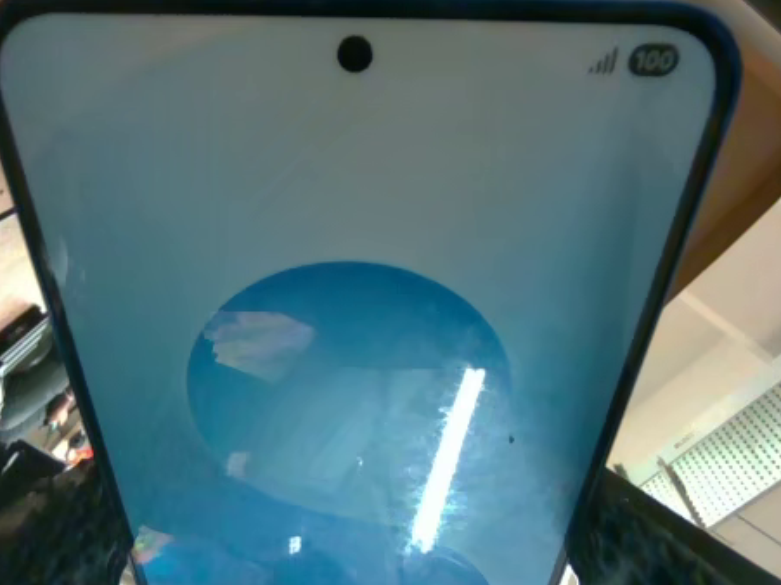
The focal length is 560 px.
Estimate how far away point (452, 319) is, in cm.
7.8
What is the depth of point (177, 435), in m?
0.09
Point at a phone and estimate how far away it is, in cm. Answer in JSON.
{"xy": [354, 187], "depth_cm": 7.0}
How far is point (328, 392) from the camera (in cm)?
8.4
